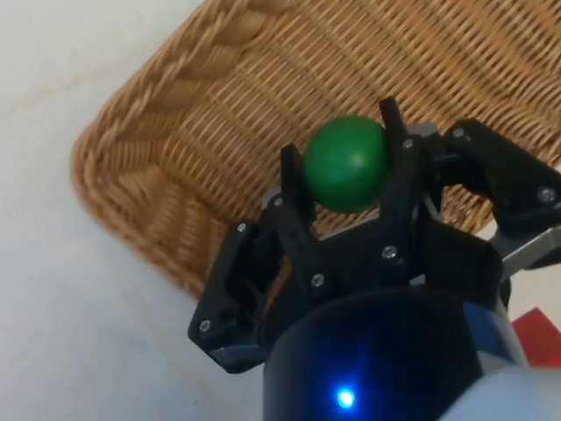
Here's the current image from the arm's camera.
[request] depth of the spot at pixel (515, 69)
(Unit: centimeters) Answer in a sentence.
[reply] From where the picture was taken, the spot at pixel (515, 69) is about 32.6 centimeters away.
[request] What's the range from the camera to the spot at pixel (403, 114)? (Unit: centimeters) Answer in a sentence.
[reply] From the lens, the spot at pixel (403, 114) is about 32.9 centimeters away.
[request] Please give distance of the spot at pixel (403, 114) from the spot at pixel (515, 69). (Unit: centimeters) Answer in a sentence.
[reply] The segment joining the spot at pixel (403, 114) and the spot at pixel (515, 69) has a length of 7.2 centimeters.
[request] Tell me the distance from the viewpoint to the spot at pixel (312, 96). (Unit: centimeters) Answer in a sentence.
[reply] Relative to the camera, the spot at pixel (312, 96) sits at a depth of 32.3 centimeters.
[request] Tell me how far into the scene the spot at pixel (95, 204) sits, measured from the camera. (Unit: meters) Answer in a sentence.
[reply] From where the picture was taken, the spot at pixel (95, 204) is about 0.287 meters away.
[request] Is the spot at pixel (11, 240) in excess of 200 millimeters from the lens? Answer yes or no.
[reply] yes
